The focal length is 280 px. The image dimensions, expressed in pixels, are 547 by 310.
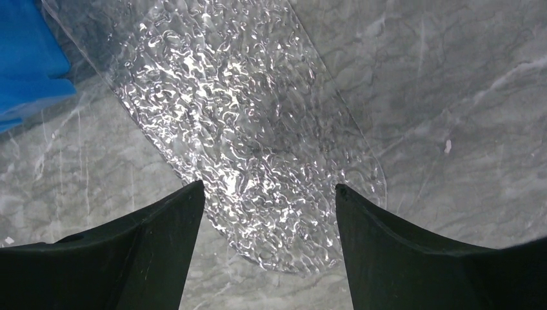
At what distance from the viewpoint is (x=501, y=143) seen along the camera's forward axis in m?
0.167

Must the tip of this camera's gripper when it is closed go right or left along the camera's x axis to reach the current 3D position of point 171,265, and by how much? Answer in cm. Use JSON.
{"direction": "left", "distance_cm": 3.5}

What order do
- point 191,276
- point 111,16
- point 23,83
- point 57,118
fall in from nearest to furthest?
point 23,83 < point 111,16 < point 57,118 < point 191,276

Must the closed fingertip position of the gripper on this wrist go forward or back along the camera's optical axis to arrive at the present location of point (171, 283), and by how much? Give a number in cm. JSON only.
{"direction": "back", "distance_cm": 4.4}

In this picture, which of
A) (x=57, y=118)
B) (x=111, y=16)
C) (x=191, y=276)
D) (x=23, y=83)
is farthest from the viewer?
(x=191, y=276)

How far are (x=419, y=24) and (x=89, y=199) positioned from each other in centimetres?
24.3

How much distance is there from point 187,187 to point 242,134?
0.056m

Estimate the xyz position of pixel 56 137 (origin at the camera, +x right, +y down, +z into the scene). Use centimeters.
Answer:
(-15.2, -1.1, 18.9)

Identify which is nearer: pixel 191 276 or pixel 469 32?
pixel 469 32

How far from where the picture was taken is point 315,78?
16.3 centimetres

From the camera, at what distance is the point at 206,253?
209mm

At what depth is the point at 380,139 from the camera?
0.172 m

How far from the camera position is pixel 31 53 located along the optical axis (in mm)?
144

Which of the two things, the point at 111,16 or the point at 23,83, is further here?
the point at 111,16

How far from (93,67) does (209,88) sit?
7.4cm

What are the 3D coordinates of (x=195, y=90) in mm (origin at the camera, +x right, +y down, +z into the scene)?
(-51, -39, 171)

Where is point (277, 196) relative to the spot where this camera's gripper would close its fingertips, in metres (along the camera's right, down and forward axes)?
(0.005, 0.010, 0.040)

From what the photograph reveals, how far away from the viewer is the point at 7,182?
203 mm

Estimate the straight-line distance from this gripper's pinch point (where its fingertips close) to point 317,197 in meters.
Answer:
0.050

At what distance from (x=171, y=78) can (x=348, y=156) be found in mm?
120

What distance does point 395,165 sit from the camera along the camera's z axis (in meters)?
0.176

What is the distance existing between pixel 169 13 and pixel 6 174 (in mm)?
170

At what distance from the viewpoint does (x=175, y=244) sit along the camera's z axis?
11.0 cm

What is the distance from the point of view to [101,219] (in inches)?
8.15

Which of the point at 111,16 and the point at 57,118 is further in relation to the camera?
the point at 57,118

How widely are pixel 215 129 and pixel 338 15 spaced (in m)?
0.098

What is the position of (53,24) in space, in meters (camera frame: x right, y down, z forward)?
(-0.135, -0.077, 0.166)
